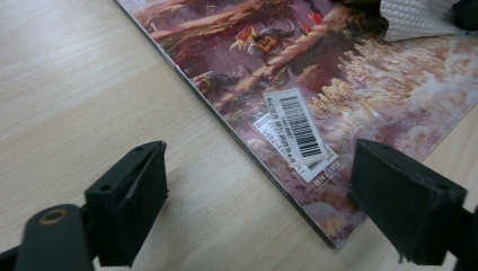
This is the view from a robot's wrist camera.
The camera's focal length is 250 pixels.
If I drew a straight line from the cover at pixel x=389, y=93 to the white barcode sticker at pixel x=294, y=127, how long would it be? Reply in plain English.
roughly 5.7cm
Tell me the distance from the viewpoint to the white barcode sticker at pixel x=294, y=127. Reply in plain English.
That's 11.6cm.
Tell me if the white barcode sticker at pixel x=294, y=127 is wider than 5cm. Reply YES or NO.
NO
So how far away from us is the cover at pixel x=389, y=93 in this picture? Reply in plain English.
Depth: 12.7cm.
